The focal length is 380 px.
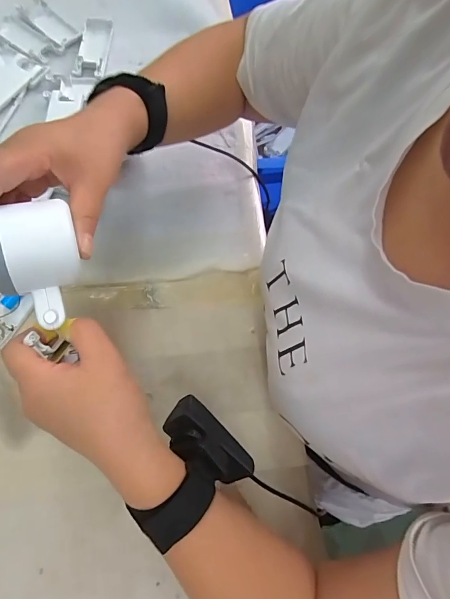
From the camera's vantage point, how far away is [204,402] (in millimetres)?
378

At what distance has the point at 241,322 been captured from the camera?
0.417 meters

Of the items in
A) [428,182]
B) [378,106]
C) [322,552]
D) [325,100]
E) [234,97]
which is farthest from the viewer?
[234,97]

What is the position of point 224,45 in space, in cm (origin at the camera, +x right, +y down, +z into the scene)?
(-0.5, -22.3, 34.8)

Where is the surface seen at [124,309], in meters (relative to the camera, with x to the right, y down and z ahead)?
(-0.112, 0.012, 0.397)

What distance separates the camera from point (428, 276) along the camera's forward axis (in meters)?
0.207

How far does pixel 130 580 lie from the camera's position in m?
0.313

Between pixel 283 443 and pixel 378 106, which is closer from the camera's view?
pixel 378 106

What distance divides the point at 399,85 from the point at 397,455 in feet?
0.716

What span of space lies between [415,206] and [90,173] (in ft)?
0.660

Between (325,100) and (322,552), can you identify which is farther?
(322,552)

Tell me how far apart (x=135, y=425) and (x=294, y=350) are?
0.122m

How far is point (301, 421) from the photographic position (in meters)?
0.279

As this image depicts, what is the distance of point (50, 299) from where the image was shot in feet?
0.781

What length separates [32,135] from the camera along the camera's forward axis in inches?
9.30

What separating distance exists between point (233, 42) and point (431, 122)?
0.210 meters

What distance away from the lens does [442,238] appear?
21.1cm

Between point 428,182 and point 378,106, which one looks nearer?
point 428,182

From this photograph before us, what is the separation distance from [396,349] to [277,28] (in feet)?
0.872

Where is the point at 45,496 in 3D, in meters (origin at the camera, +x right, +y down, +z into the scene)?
(-0.171, 0.186, 0.327)

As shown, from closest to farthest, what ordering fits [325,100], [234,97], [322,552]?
1. [325,100]
2. [322,552]
3. [234,97]

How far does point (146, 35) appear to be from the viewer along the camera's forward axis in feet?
1.715

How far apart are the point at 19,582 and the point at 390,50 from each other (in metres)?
0.484
